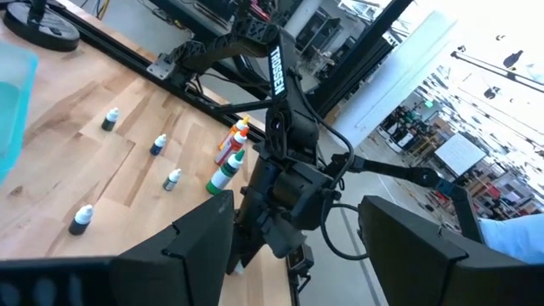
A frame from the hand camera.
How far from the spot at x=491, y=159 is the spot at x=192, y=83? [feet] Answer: About 16.5 ft.
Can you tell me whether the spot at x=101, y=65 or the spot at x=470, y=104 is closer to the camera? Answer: The spot at x=101, y=65.
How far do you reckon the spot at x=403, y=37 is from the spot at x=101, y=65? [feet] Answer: About 12.7 ft.
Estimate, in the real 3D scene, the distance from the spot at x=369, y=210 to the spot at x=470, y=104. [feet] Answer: About 17.8 ft.
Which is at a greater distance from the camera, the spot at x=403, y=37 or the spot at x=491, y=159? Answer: The spot at x=491, y=159.
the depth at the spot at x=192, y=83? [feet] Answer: About 2.5 ft.
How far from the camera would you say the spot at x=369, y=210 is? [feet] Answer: About 0.3 ft.
